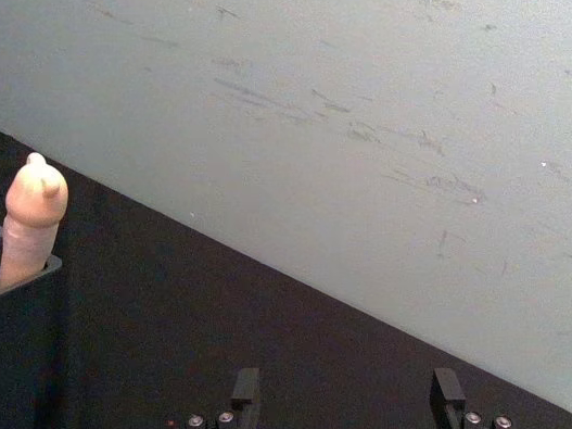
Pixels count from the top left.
Order the spoon @ (34, 214) and the holder @ (21, 343) by distance to the camera: which is closest? Answer in a sentence.

Measured from the camera, the closer of the spoon @ (34, 214) and the holder @ (21, 343) is the spoon.

Length of the spoon @ (34, 214) (longest side) (centimeters)? Round it. Answer in a sentence.

The length of the spoon @ (34, 214) is about 5 cm.

